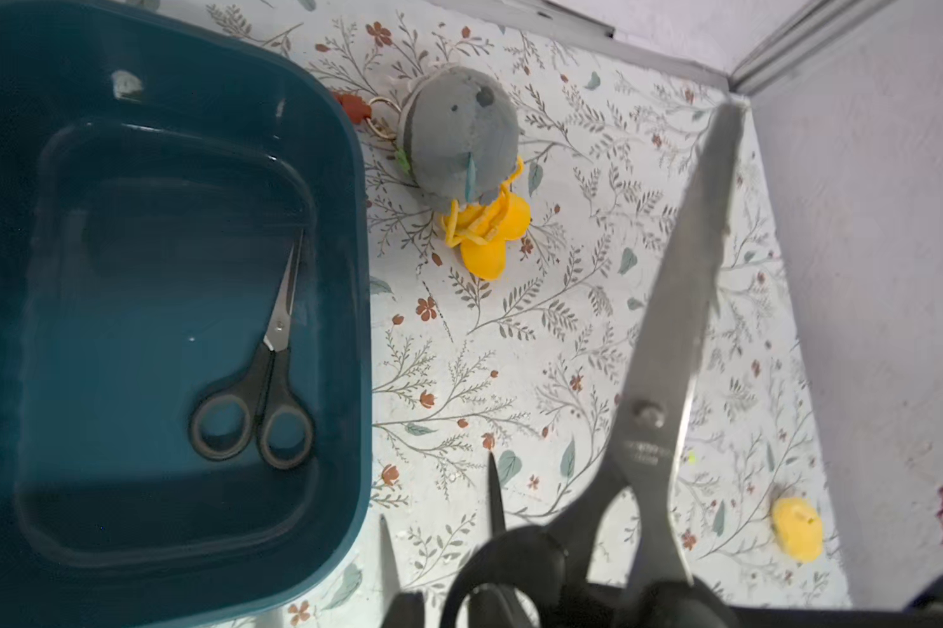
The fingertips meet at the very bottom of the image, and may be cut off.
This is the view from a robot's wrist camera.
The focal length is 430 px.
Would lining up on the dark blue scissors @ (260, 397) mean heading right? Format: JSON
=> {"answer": false}
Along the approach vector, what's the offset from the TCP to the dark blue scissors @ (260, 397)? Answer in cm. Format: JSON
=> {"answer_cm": 14.6}
